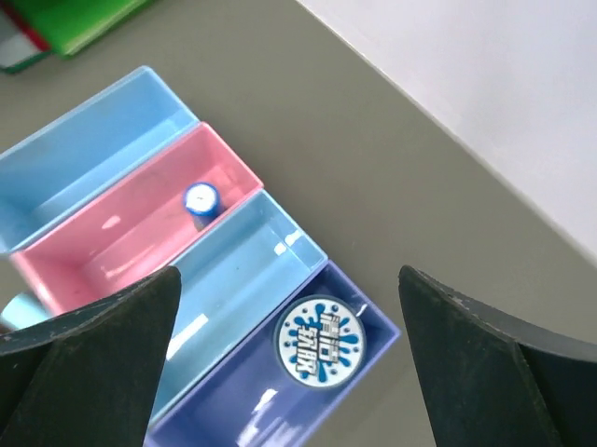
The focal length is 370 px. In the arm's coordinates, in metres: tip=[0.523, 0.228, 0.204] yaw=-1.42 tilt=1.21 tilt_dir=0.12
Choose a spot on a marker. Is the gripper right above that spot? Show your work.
Marker: pixel (201, 197)
Spot straight below the gripper: (276, 309)
Gap right in the image ≈ -0.060 m
Gap up in the image ≈ 0.084 m
Image right, in the arm's axes = (cos(yaw), sin(yaw)) = (cos(-1.42), sin(-1.42)) = (0.150, -0.989)
Image up, in the arm's axes = (-sin(yaw), cos(yaw)) = (0.989, 0.150)
Move = gap right * image right + gap up * image up = -0.060 * (0.150, -0.989) + 0.084 * (0.989, 0.150) = (0.074, 0.072) m
Target = tip + move = (0.523, 0.228) + (0.074, 0.072) = (0.597, 0.300) m
Length of the move = sqrt(0.074^2 + 0.072^2) = 0.103 m
Lined up (within 0.02 m)? 0.103 >= 0.02, so no
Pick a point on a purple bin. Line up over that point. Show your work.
Purple bin: pixel (247, 404)
Spot straight below the gripper: (276, 309)
Gap right in the image ≈ -0.019 m
Gap up in the image ≈ -0.070 m
Image right, in the arm's axes = (cos(yaw), sin(yaw)) = (cos(-1.42), sin(-1.42)) = (0.150, -0.989)
Image up, in the arm's axes = (-sin(yaw), cos(yaw)) = (0.989, 0.150)
Move = gap right * image right + gap up * image up = -0.019 * (0.150, -0.989) + (-0.070) * (0.989, 0.150) = (-0.072, 0.008) m
Target = tip + move = (0.523, 0.228) + (-0.072, 0.008) = (0.451, 0.236) m
Length of the move = sqrt((-0.072)^2 + 0.008^2) = 0.072 m
Already lined up (within 0.02 m)? 0.072 >= 0.02, so no
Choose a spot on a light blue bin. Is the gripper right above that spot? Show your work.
Light blue bin: pixel (71, 160)
Spot straight below the gripper: (276, 309)
Gap right in the image ≈ -0.185 m
Gap up in the image ≈ 0.132 m
Image right, in the arm's axes = (cos(yaw), sin(yaw)) = (cos(-1.42), sin(-1.42)) = (0.150, -0.989)
Image up, in the arm's axes = (-sin(yaw), cos(yaw)) = (0.989, 0.150)
Move = gap right * image right + gap up * image up = -0.185 * (0.150, -0.989) + 0.132 * (0.989, 0.150) = (0.103, 0.203) m
Target = tip + move = (0.523, 0.228) + (0.103, 0.203) = (0.626, 0.431) m
Length of the move = sqrt(0.103^2 + 0.203^2) = 0.228 m
Lined up (within 0.02 m)? 0.228 >= 0.02, so no
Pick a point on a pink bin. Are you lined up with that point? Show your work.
Pink bin: pixel (129, 232)
Spot straight below the gripper: (276, 309)
Gap right in the image ≈ -0.133 m
Gap up in the image ≈ 0.075 m
Image right, in the arm's axes = (cos(yaw), sin(yaw)) = (cos(-1.42), sin(-1.42)) = (0.150, -0.989)
Image up, in the arm's axes = (-sin(yaw), cos(yaw)) = (0.989, 0.150)
Move = gap right * image right + gap up * image up = -0.133 * (0.150, -0.989) + 0.075 * (0.989, 0.150) = (0.054, 0.143) m
Target = tip + move = (0.523, 0.228) + (0.054, 0.143) = (0.577, 0.371) m
Length of the move = sqrt(0.054^2 + 0.143^2) = 0.153 m
Lined up (within 0.02 m)? 0.153 >= 0.02, so no
